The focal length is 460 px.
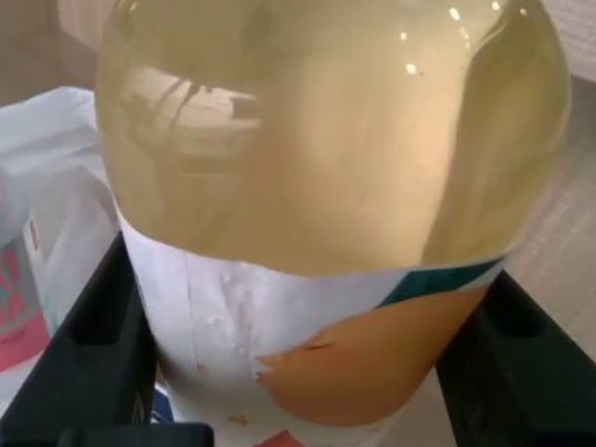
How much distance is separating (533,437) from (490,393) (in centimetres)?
1.2

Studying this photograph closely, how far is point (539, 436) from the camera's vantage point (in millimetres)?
69

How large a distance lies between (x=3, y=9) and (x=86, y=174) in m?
0.440

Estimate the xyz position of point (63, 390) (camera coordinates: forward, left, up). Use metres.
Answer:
(0.070, 0.038, -0.027)

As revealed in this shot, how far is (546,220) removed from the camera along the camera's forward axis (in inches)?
12.68

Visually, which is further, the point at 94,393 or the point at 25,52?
the point at 25,52

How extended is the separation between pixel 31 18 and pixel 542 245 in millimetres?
709

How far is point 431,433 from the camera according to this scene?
310mm

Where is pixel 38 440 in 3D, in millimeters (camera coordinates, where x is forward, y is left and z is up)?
(63, 38, -32)

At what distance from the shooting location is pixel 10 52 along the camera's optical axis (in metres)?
0.636

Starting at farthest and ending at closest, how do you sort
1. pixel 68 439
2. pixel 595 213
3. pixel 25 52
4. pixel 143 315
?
pixel 25 52 → pixel 595 213 → pixel 143 315 → pixel 68 439

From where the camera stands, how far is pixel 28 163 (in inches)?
12.37

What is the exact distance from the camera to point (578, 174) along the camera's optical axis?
0.302 metres

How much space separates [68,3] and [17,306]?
23.46 inches

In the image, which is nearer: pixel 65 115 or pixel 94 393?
pixel 94 393

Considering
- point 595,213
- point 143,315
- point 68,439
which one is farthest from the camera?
point 595,213

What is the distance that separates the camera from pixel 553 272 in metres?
0.331

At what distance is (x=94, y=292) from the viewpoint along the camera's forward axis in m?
0.088

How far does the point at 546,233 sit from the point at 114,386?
1.051ft

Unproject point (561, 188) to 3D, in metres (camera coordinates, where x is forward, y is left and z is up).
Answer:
(0.310, -0.165, 0.022)

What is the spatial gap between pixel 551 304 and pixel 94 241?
341 millimetres

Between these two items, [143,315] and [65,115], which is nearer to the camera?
[143,315]

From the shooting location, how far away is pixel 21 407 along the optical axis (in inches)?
2.61
